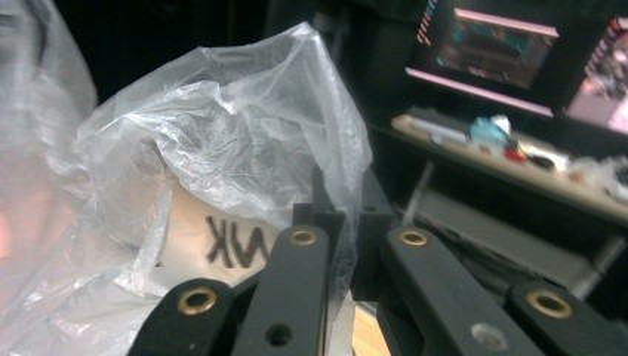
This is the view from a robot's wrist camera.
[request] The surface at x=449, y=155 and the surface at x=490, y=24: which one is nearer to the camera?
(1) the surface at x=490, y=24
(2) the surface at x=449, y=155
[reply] 2
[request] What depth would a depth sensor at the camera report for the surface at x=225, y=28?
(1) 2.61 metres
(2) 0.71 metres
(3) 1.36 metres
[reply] 3
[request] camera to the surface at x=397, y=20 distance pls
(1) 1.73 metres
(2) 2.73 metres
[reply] 1
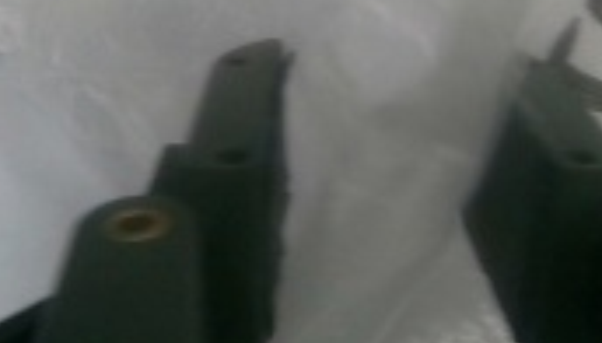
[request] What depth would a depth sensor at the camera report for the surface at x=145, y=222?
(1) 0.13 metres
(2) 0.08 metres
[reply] 2
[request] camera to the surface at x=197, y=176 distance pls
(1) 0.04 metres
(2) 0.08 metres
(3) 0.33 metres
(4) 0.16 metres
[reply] 2
